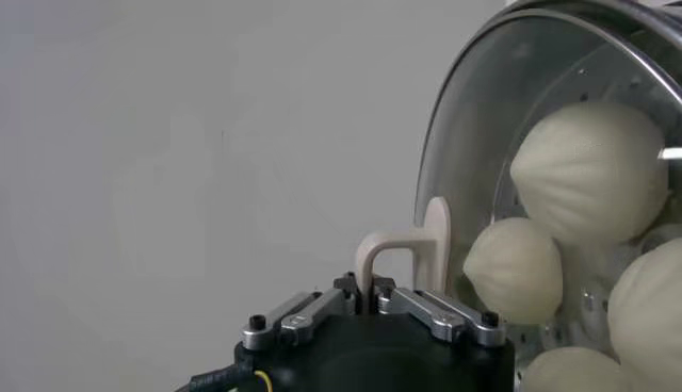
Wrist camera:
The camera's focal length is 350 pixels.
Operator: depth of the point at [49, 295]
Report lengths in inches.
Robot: About 20.1 in.
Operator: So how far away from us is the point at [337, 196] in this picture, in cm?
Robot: The depth is 51.8 cm.
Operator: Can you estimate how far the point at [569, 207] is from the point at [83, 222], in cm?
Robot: Straight line: 59.3 cm.
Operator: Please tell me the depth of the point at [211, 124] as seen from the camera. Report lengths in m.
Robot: The camera is 0.500 m from the point at [211, 124].
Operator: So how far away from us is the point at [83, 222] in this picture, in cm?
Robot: About 50.4 cm.
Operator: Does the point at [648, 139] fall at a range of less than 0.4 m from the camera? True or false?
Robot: True.
